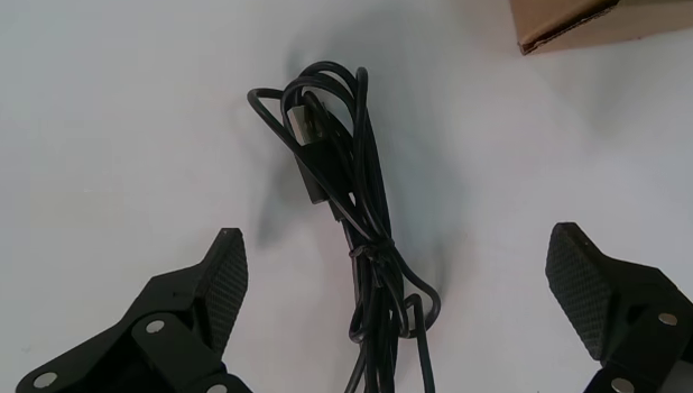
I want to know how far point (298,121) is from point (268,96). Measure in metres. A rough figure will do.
0.02 metres

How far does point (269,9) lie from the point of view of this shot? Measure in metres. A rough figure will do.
0.17 metres

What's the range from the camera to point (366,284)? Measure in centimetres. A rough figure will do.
16 centimetres

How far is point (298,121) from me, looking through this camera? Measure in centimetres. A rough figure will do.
15 centimetres

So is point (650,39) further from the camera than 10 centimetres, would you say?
Yes

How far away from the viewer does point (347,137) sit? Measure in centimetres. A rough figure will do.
16 centimetres

